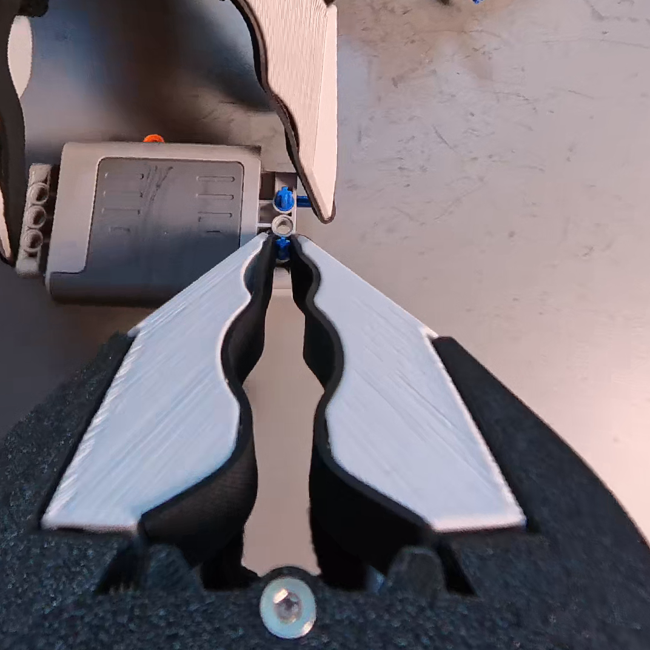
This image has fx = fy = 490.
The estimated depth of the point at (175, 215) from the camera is 6 inches.
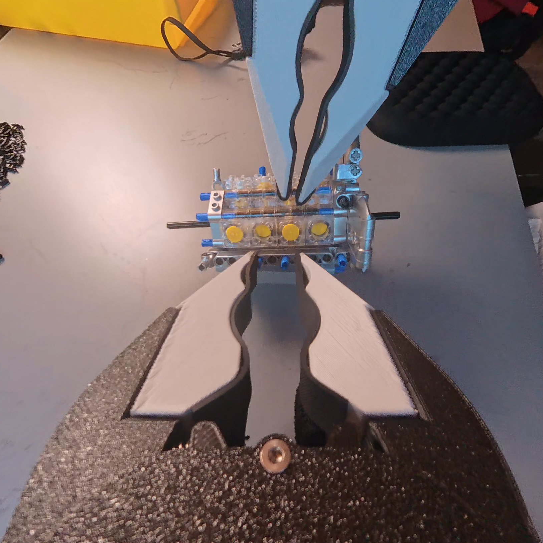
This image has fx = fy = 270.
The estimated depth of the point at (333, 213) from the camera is 6 inches.
